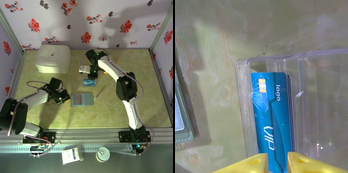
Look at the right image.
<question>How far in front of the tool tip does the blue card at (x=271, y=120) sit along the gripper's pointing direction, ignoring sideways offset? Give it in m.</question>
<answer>That'd be 0.039 meters.</answer>
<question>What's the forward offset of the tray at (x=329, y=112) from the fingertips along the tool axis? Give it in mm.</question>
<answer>74 millimeters forward.</answer>
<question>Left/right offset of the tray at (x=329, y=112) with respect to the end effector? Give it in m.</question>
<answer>Estimate: 0.053 meters to the right.</answer>
